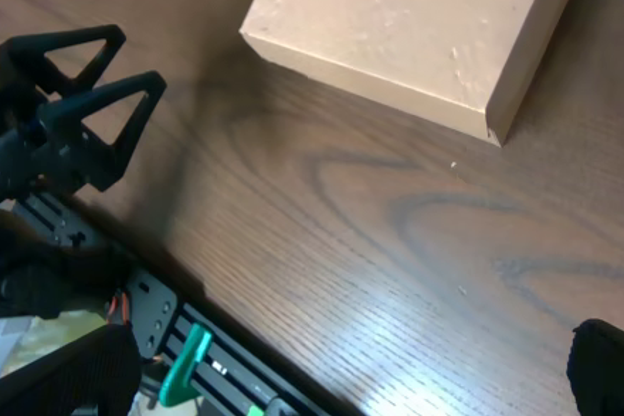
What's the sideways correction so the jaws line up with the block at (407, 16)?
3.6 cm to the right

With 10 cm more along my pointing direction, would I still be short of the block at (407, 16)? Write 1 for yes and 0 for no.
1

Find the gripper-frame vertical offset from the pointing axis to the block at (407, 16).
4.8 cm up

